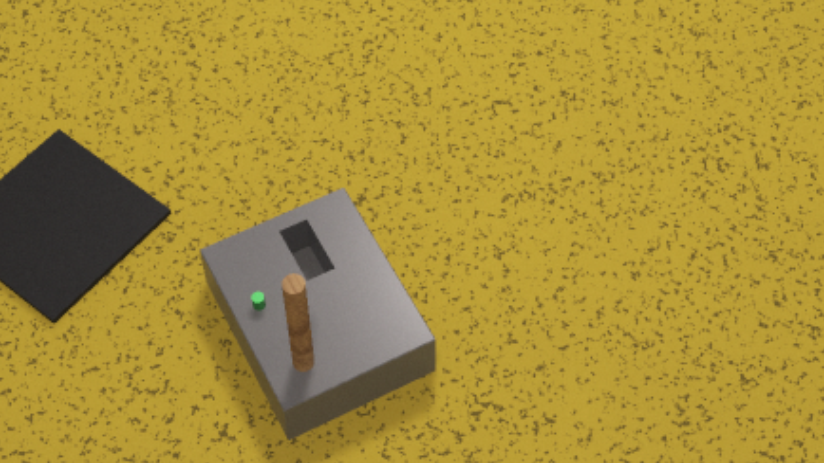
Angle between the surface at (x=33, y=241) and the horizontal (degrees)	0
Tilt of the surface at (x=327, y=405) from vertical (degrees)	0
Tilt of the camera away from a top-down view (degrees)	33
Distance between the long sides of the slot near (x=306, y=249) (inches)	0.5
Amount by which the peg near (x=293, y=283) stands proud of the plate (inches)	2.3
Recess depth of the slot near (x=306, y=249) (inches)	0.8
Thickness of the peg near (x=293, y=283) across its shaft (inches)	0.3
